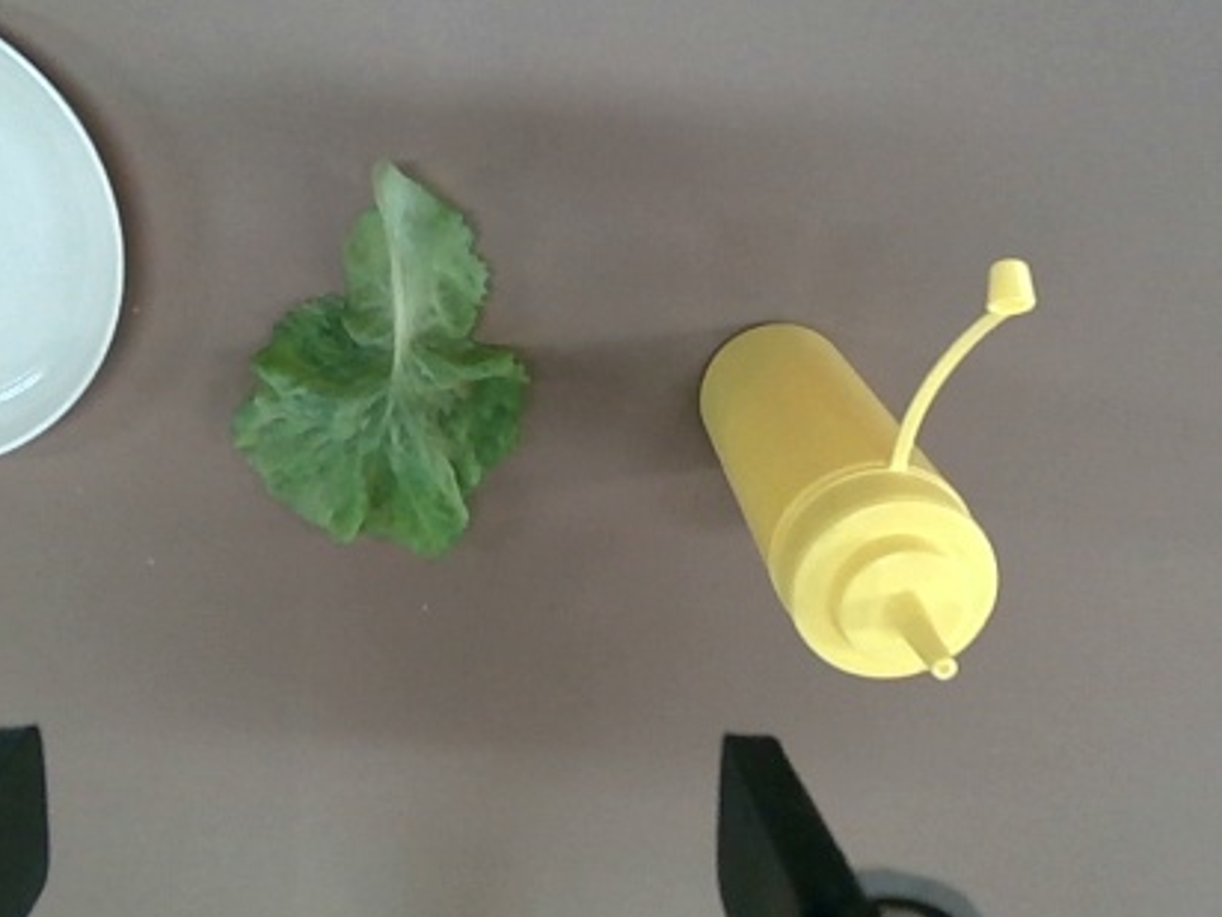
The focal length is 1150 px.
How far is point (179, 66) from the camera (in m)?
0.452
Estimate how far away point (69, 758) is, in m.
0.565
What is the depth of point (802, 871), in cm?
11.6
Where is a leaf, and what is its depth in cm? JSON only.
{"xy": [381, 390], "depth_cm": 47.4}
